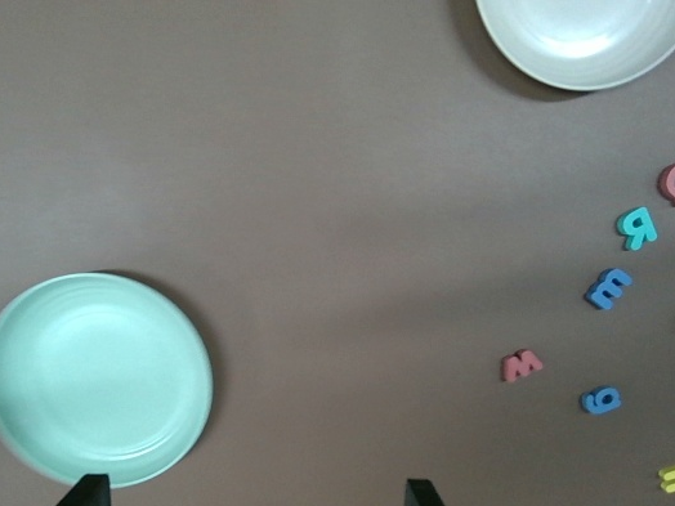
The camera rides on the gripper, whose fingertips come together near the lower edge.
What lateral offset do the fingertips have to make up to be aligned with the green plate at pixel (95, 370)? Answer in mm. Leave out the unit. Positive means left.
170
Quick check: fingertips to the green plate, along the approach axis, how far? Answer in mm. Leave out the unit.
296
